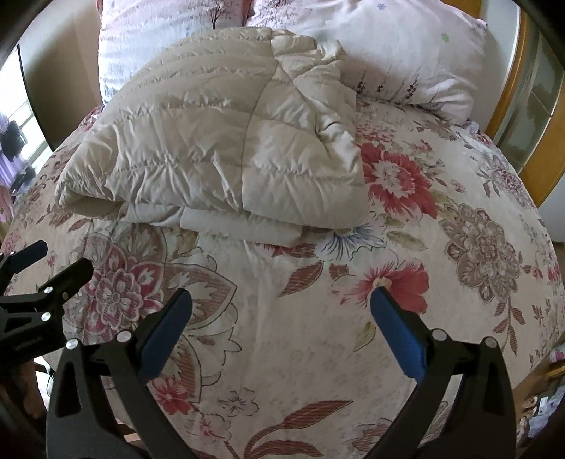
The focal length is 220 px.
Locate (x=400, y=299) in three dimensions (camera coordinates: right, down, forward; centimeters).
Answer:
(8.9, 5.1, 13.9)

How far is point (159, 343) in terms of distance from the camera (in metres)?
0.069

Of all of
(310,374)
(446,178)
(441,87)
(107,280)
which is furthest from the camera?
(441,87)

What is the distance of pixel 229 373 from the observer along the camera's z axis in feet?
0.363

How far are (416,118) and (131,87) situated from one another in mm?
456

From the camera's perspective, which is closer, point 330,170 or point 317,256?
point 330,170

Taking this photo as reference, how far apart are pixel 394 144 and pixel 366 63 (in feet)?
0.675

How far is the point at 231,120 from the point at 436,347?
16.1 centimetres

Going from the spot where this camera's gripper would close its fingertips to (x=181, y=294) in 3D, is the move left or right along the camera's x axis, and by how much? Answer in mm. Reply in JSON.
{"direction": "left", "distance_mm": 50}

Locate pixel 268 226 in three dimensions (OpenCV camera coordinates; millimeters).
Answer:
(-9, -4, 146)

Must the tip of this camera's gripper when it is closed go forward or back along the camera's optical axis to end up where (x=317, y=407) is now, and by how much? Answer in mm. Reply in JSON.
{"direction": "back", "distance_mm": 30}

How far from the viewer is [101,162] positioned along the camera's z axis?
4.07 inches

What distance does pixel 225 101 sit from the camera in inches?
4.92

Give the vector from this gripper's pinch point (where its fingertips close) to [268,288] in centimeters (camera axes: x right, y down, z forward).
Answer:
(-1.0, 0.2, 1.5)

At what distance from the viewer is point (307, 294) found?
142 millimetres

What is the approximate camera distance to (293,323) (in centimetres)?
13.1

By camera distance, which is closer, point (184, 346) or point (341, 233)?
point (184, 346)

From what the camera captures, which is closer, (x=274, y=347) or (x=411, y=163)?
(x=274, y=347)

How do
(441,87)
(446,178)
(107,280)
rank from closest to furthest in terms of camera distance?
(107,280) → (446,178) → (441,87)

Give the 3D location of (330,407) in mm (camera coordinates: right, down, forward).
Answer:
(30, 108, 98)

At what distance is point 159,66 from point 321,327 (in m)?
0.285

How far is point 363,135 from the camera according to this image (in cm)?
26.1

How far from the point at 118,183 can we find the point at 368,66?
0.443m

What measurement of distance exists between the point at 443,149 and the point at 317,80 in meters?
0.257

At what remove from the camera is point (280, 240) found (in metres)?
0.155

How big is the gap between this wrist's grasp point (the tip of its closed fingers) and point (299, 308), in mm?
20

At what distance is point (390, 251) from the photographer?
0.163 metres
